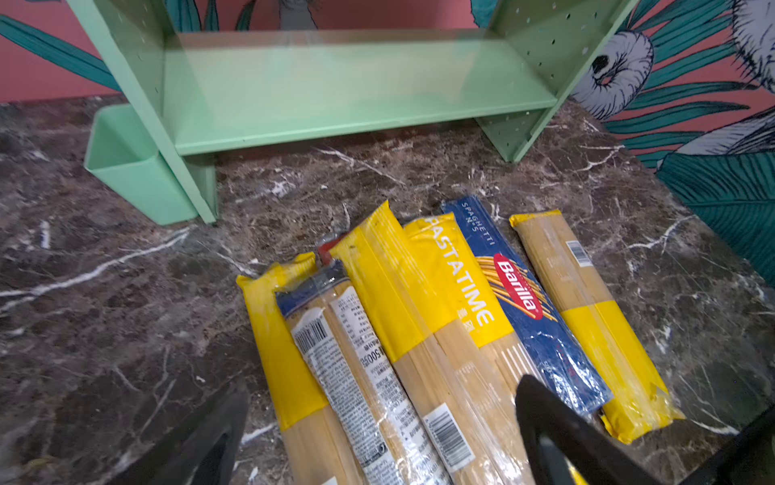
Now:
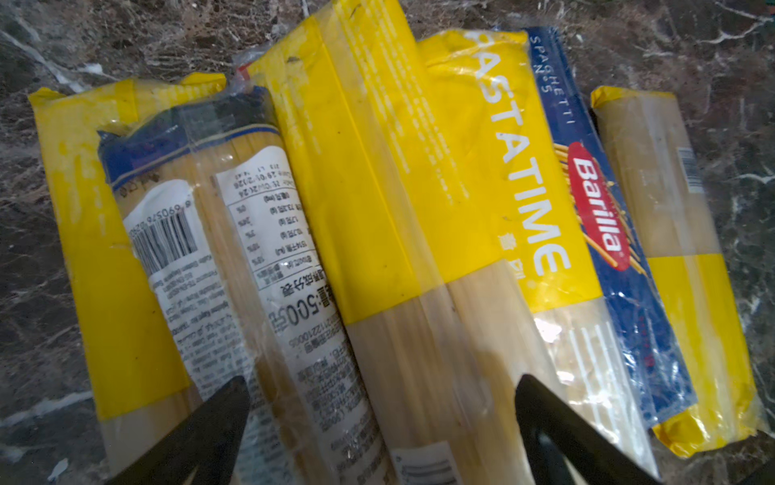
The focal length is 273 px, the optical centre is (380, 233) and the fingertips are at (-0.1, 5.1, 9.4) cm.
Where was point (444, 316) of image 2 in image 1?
[435, 349]
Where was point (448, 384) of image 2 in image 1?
[442, 379]
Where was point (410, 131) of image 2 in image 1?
[407, 271]
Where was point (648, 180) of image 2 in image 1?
[553, 263]
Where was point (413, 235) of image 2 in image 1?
[416, 314]
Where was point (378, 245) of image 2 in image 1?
[401, 321]
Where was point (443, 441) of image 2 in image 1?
[443, 403]
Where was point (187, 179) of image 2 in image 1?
[319, 306]
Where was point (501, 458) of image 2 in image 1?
[469, 406]
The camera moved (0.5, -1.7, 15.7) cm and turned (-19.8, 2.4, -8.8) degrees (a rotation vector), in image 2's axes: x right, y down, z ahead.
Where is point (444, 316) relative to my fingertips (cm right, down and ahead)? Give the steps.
Same point in image 1: (435, 349)
Lens distortion: small, but non-square pixels can throw off triangulation
Depth by eye ≈ 10.1 cm
Right of the camera ≈ 2.4 cm
Down from the camera ≈ 2.9 cm
From the fingertips = (right, down, depth) − fingertips = (2.4, 2.9, 10.1) − (-0.1, 5.1, 9.4) = (2.5, -2.2, 0.7) cm
Between the fingers? no
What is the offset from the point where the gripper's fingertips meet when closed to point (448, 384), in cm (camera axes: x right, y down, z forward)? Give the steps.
Same point in image 1: (442, 379)
Lens distortion: small, but non-square pixels can throw off triangulation
Depth by eye ≈ 9.7 cm
Right of the camera ≈ 2.5 cm
Down from the camera ≈ 5.0 cm
From the fingertips = (right, down, depth) − fingertips = (2.5, 5.0, 9.7) − (-0.1, 5.1, 9.4) = (2.6, -0.1, 0.3) cm
Between the fingers? maybe
